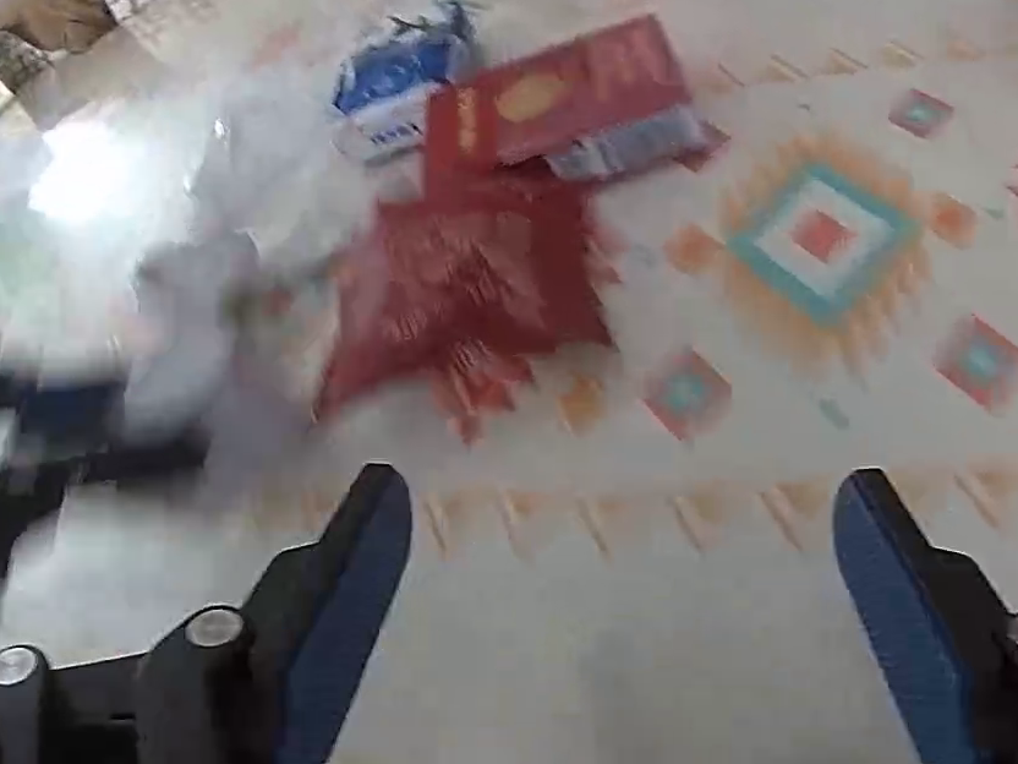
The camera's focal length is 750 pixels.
[request] What would the red box measure tip to tip? (Unit: cm) Reply in plain English.
[reply] It's 8.4 cm long.
[request] Depth reading at the red box? (Unit: cm) Reply in plain English.
[reply] About 22.3 cm.
